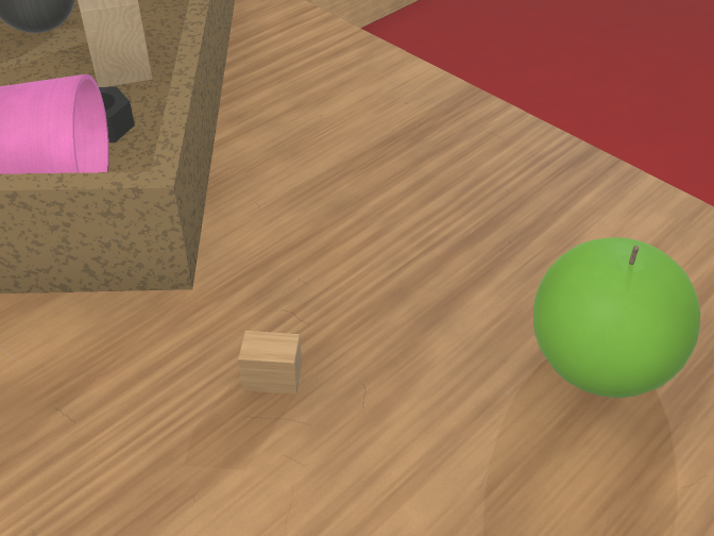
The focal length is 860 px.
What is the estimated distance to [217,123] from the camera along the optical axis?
24.36 inches

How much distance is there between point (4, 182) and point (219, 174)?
157mm

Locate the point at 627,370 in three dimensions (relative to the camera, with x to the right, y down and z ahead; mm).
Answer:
(127, 48, 400)

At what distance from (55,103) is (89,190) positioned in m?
0.081

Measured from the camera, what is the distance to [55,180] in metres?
0.451

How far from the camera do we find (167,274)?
490mm

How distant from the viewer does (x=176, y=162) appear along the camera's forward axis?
462 millimetres

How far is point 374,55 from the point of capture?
68.9 centimetres

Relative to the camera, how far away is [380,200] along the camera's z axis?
1.830 feet

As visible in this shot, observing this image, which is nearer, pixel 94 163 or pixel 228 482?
pixel 228 482

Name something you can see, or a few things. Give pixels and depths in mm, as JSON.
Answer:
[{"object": "block", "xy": [270, 362], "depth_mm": 428}, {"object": "cup", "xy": [18, 129], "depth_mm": 495}]

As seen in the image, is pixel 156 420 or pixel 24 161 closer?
pixel 156 420

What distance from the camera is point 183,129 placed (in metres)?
0.484

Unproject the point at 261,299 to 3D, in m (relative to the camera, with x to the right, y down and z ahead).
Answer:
(-0.054, 0.018, 0.493)

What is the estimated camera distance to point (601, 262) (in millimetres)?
410

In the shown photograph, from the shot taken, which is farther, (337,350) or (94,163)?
(94,163)

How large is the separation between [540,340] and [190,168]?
0.731 feet

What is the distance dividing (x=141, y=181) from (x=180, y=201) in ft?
0.078
